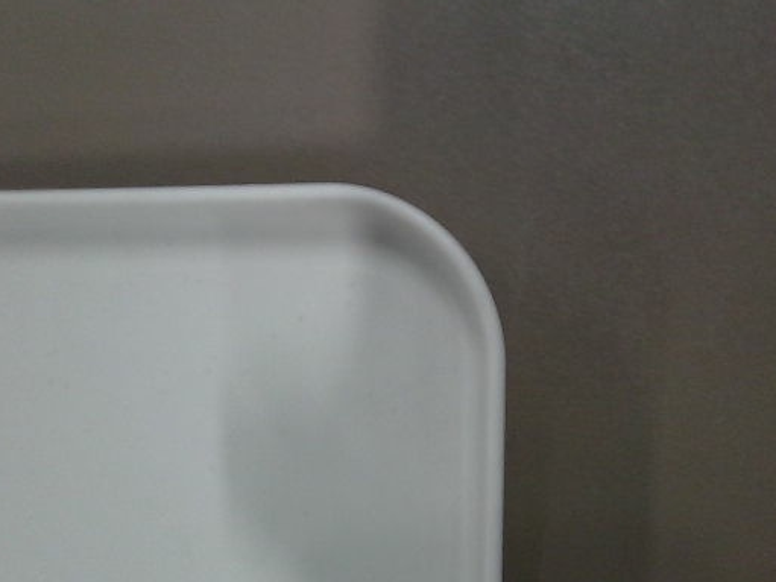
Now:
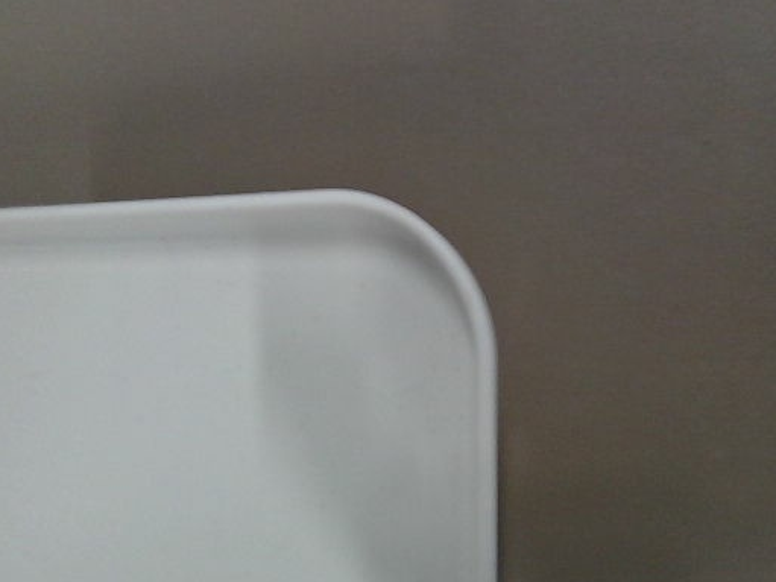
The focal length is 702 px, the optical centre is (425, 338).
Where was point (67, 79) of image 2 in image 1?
out of view
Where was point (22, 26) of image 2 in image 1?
out of view
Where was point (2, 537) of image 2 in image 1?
out of view
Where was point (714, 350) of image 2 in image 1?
out of view
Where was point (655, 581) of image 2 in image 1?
out of view
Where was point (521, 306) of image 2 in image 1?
out of view
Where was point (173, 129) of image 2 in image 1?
out of view
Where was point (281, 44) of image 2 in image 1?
out of view
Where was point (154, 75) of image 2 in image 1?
out of view
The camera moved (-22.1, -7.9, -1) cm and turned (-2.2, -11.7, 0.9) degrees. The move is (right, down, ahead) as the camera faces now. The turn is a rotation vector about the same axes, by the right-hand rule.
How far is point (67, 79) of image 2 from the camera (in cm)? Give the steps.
Match in image 1: out of view, so can't triangulate
Depth ≈ 28.9 cm
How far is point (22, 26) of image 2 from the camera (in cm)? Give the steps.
Match in image 1: out of view, so can't triangulate
Depth ≈ 29.4 cm
